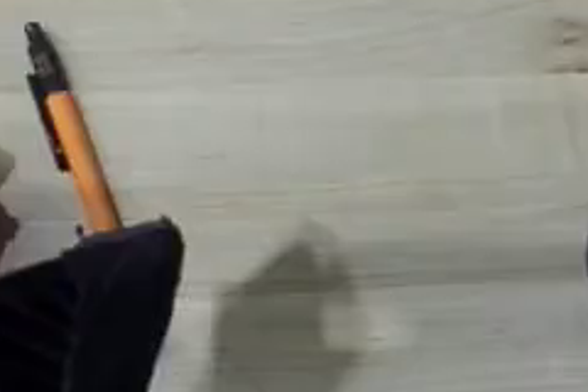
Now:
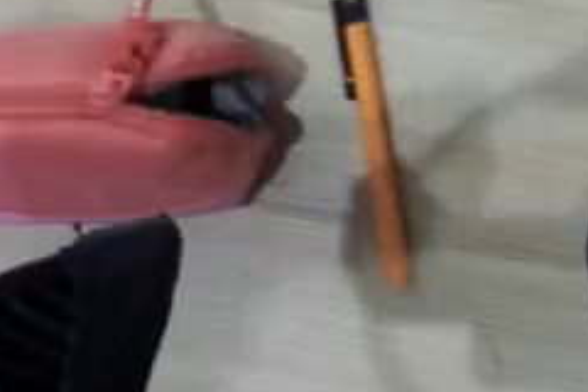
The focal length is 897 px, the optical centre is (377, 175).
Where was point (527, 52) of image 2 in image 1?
[233, 92]
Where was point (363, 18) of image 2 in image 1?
[64, 88]
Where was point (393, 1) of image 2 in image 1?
[91, 68]
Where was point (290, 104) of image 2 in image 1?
[0, 188]
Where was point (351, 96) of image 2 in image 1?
[64, 168]
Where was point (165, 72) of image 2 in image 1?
out of view
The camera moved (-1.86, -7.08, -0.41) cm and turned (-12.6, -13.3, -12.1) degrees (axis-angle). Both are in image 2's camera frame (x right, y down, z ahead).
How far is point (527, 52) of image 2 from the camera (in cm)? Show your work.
In image 1: (233, 92)
Lens distortion: small
Without the rotation = (233, 92) rotated by (12.6, 13.3, 12.1) degrees = (483, -120)
Parallax in y = -120 − 52 = -172 px
Pixels from centre = -120 − 175 = -295 px
Depth = (focal length × move down − pixels from centre × move ahead) / parallax = (897 × (-7.08) − (-295) × (-0.41)) / (-172) = (-6350.76 − 120.95) / (-172) = -6471.71 / (-172) = 37.6 cm
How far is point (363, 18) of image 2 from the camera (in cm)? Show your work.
In image 1: (64, 88)
Lens distortion: small
Without the rotation = (64, 88) rotated by (12.6, 13.3, 12.1) degrees = (319, -152)
Parallax in y = -152 − 18 = -170 px
Pixels from centre = -152 − 175 = -327 px
Depth = (focal length × move down − pixels from centre × move ahead) / parallax = (897 × (-7.08) − (-327) × (-0.41)) / (-170) = (-6350.76 − 134.07) / (-170) = -6484.83 / (-170) = 38.1 cm
